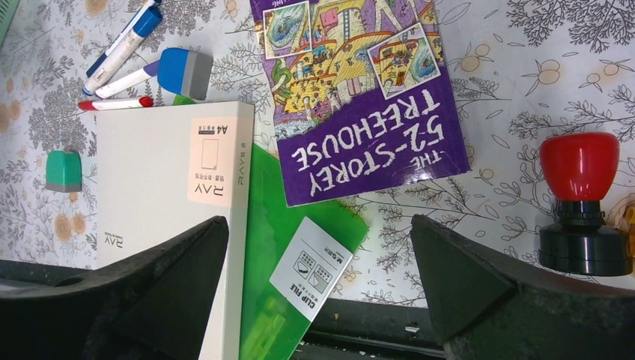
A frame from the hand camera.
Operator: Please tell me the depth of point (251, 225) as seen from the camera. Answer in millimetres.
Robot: The depth is 302 mm.
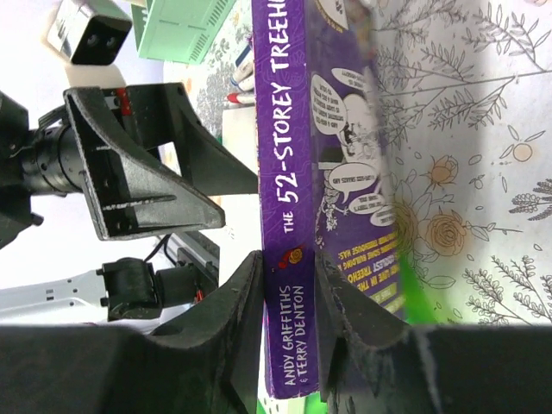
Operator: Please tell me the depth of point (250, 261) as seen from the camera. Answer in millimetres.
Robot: The depth is 126 mm.
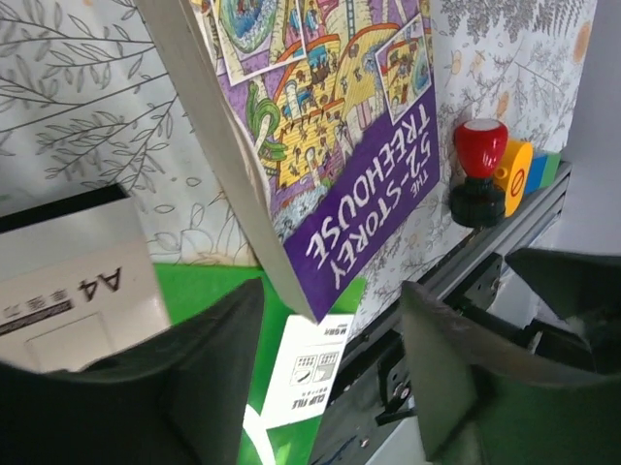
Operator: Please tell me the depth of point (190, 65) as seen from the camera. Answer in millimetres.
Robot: The depth is 135 mm.
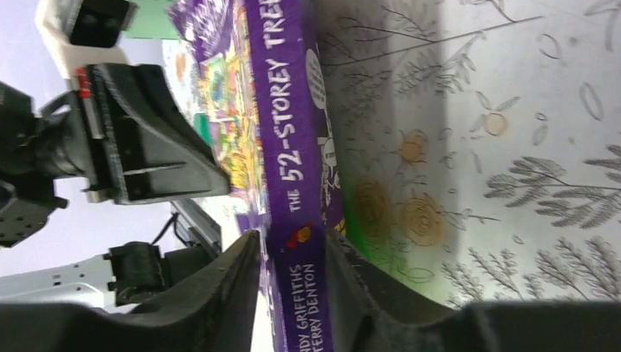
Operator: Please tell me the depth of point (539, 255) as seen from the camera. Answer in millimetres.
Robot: The depth is 150 mm.
